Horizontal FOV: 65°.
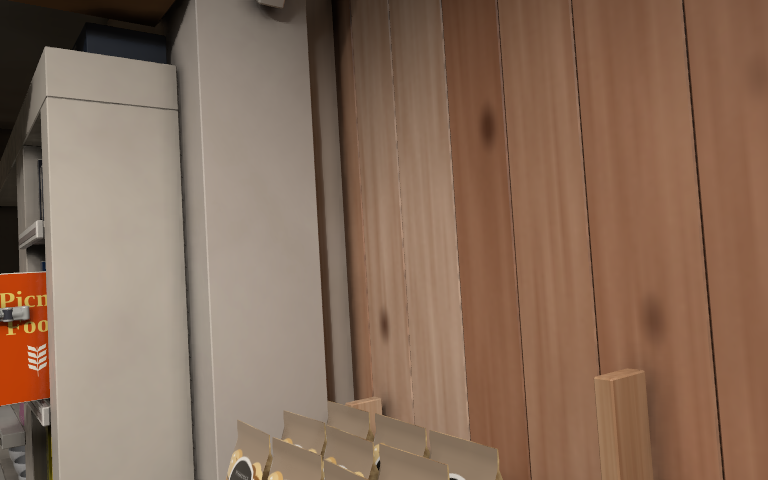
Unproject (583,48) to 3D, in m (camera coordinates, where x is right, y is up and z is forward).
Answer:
(0.268, 0.257, 0.805)

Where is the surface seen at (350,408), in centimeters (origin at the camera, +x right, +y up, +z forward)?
(-5.5, -27.5, 97.8)

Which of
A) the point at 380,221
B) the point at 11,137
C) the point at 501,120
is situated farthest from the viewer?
the point at 11,137

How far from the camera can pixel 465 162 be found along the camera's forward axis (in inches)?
39.05

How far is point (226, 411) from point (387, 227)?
446mm

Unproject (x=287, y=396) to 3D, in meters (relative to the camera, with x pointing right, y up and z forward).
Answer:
(-0.175, -0.284, 1.085)

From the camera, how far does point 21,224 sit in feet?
4.431

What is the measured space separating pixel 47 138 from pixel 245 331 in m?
0.454

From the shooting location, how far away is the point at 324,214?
4.106ft

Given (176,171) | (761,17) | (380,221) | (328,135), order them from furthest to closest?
(328,135), (380,221), (176,171), (761,17)

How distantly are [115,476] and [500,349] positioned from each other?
672 mm

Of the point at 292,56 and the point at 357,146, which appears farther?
the point at 357,146

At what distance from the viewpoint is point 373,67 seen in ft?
3.931

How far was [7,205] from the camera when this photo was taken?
7.221 feet

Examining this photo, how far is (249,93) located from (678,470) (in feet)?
2.903

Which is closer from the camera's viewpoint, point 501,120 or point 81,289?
point 501,120

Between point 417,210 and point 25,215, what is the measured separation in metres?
0.856

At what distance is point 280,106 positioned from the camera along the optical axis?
3.674 feet

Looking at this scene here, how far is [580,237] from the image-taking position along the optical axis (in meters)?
0.815

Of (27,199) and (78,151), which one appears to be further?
(27,199)

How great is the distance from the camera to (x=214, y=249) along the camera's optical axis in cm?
102.5

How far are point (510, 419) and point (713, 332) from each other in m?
0.350

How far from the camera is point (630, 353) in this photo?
0.758 metres
